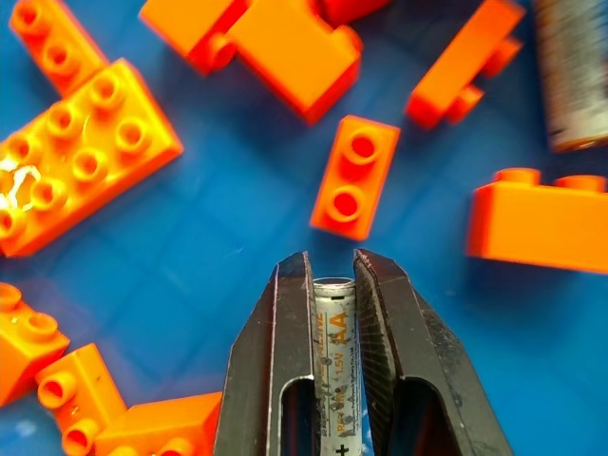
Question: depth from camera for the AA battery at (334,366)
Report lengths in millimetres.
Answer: Somewhere near 91 mm.

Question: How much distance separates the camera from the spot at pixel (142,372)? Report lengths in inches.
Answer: 4.9 in or so.

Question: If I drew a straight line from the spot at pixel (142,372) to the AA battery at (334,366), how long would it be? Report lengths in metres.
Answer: Approximately 0.072 m.

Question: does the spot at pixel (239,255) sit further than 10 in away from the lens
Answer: no

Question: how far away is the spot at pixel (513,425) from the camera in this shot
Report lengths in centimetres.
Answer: Roughly 11.0 cm from the viewpoint.

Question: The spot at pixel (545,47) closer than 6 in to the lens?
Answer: yes

